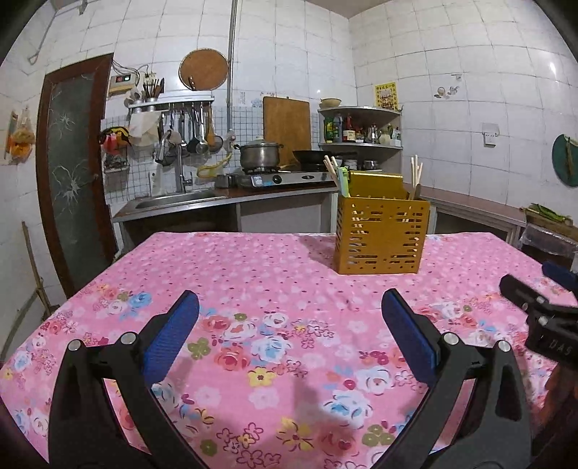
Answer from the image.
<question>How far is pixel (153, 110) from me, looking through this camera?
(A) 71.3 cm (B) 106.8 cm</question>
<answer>B</answer>
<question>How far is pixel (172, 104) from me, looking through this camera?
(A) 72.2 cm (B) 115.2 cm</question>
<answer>B</answer>
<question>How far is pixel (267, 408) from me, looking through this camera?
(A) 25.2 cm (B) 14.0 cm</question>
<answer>B</answer>
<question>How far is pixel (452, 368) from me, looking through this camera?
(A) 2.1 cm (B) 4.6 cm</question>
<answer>B</answer>
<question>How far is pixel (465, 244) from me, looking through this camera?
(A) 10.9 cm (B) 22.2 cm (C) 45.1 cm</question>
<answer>C</answer>
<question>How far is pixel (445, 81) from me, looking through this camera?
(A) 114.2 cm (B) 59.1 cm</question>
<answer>A</answer>
